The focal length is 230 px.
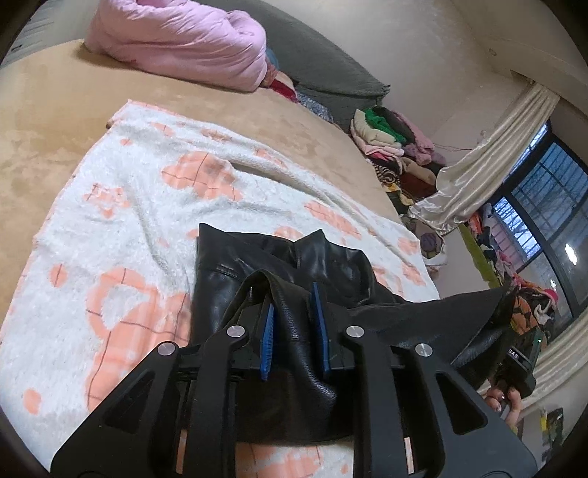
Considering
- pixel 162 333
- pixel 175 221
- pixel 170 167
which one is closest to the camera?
pixel 162 333

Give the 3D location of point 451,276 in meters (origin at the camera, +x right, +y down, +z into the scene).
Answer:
(1.366, 0.367, 1.594)

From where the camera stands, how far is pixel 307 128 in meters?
1.044

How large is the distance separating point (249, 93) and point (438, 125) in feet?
7.340

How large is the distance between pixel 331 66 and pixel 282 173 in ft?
5.387

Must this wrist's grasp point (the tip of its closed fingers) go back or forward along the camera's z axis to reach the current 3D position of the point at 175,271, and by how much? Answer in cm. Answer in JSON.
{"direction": "forward", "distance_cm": 8.3}

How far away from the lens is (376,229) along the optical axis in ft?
2.120

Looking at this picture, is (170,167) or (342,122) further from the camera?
(342,122)

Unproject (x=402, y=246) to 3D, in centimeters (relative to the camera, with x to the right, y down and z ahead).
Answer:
(38.8, 4.5, 74.4)

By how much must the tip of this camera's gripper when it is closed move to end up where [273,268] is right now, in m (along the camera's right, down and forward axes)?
(-0.022, 0.004, 0.123)

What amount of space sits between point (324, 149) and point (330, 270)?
2.370 feet

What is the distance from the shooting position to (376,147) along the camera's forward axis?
4.985 feet

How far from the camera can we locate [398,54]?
4.832 feet

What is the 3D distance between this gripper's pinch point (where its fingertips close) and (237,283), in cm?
10.4

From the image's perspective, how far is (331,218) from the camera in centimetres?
52.6

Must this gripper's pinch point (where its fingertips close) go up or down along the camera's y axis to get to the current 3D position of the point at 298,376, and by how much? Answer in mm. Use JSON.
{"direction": "down", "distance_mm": 19}

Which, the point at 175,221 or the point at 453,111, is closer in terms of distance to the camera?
the point at 175,221

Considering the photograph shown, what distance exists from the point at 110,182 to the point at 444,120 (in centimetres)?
290.5

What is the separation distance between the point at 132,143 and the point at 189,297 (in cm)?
27.4

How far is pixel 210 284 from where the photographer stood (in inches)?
7.92

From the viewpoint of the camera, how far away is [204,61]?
565 mm

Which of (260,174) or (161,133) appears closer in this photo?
(161,133)

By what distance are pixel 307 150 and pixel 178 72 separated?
0.562m

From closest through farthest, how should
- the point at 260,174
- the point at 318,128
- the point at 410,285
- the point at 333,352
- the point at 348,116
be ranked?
the point at 333,352 < the point at 260,174 < the point at 410,285 < the point at 318,128 < the point at 348,116

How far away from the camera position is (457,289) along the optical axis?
1.499 metres

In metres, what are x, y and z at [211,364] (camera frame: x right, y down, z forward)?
(-0.026, 0.041, 0.059)

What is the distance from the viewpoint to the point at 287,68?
56.71 inches
